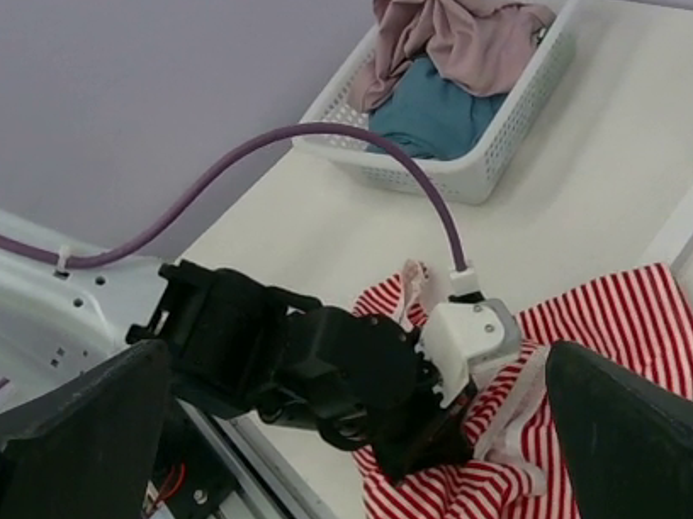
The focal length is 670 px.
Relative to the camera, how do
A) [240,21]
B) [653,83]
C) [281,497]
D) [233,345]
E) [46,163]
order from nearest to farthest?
1. [233,345]
2. [281,497]
3. [653,83]
4. [46,163]
5. [240,21]

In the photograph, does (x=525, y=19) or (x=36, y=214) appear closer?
(x=525, y=19)

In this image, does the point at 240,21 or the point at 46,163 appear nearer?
the point at 46,163

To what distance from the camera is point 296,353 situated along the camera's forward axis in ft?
1.246

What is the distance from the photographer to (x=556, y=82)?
78.9 cm

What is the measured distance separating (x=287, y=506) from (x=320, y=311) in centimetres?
31.5

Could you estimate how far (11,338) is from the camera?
517mm

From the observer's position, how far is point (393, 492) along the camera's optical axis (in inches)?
20.57

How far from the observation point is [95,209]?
87.9 centimetres

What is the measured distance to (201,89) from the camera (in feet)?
2.951

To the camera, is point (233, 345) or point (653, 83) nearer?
point (233, 345)

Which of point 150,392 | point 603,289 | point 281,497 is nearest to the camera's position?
point 150,392

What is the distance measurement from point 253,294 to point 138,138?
20.99 inches

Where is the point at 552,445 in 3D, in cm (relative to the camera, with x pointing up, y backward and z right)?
(-14.6, -51.7, 16.2)

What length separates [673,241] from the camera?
0.588 meters

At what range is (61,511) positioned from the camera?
0.096 meters

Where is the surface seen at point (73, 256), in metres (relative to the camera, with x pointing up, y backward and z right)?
(0.001, -0.396, -0.161)

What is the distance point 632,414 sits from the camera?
0.329 feet

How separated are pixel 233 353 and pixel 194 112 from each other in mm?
586

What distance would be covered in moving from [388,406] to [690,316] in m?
0.297

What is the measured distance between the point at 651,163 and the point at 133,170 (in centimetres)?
63.4

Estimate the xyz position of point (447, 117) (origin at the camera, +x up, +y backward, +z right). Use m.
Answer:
(0.159, -0.742, 0.113)

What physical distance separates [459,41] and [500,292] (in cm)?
28.6
